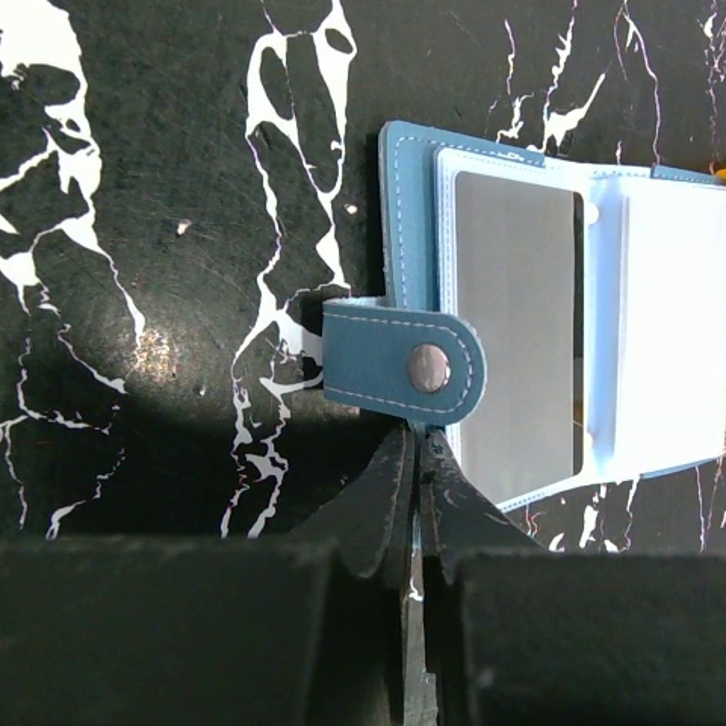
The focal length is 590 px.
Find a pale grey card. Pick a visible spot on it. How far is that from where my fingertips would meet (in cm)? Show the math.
Where the fingertips would meet: at (415, 445), depth ≈ 14.9 cm
Pale grey card: at (516, 226), depth ≈ 15.4 cm
Forward = object depth − fingertip depth = 15.4 − 14.9 = 0.5 cm
Right of the fingertips ≈ 2.6 cm
Down from the fingertips ≈ -5.7 cm
Distance = √(forward² + right² + down²) = √(0.5² + 2.6² + (-5.7)²) = 6.3 cm
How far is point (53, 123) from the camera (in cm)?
10.3
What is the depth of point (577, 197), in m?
0.17
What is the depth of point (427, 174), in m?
0.14
